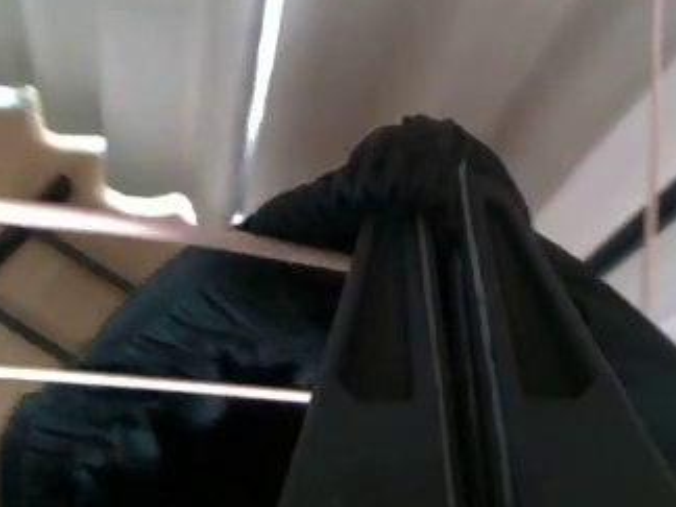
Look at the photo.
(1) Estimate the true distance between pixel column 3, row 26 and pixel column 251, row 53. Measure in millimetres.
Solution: 620 mm
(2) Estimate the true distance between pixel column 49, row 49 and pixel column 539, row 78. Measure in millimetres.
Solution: 852 mm
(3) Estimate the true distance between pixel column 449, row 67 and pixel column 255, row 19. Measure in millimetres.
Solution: 260 mm
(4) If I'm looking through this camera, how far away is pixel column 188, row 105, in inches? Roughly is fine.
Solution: 44 in
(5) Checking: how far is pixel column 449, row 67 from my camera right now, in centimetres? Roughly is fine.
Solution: 73 cm
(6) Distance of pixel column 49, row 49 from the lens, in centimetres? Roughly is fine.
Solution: 117 cm
